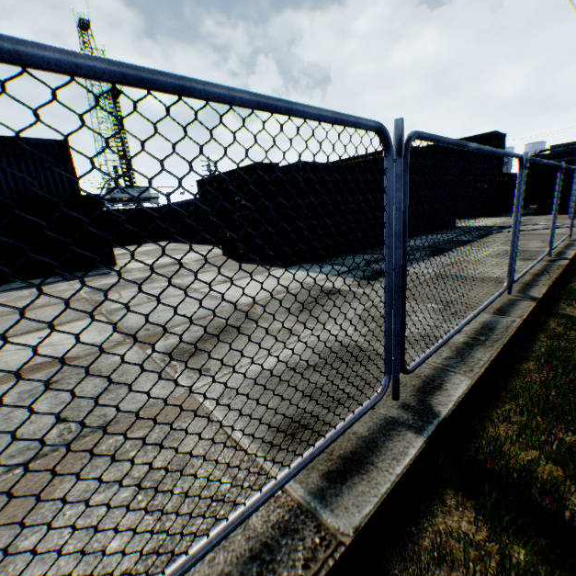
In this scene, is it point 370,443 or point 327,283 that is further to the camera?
point 327,283

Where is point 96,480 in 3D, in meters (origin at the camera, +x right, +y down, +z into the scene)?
(-1.33, 1.34, 2.02)

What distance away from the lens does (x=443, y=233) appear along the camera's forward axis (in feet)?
45.4

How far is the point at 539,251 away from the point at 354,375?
836 cm

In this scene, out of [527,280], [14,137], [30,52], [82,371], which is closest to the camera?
[30,52]

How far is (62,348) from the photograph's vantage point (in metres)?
4.35

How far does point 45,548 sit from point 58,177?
59.1 ft

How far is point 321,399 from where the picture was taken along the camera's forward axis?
8.79 feet

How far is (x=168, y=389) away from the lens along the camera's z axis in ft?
10.0

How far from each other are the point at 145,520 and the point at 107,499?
36 cm

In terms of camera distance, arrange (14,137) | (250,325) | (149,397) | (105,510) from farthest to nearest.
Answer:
(14,137), (250,325), (105,510), (149,397)

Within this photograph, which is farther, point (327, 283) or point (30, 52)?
point (327, 283)

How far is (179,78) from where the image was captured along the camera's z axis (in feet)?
3.40

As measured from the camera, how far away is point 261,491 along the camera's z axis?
163 centimetres

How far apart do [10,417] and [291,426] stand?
8.96 ft

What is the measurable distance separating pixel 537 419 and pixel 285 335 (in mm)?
2736

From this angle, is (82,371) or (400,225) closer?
(400,225)

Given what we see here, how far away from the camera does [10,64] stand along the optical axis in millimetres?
784

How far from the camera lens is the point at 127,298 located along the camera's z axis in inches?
275

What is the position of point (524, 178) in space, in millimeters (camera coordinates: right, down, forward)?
(3592, -1660, 4481)

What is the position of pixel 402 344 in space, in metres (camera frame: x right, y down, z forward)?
(0.98, 0.48, 2.50)

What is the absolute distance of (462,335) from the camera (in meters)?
3.65

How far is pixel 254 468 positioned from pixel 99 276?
34.6 feet
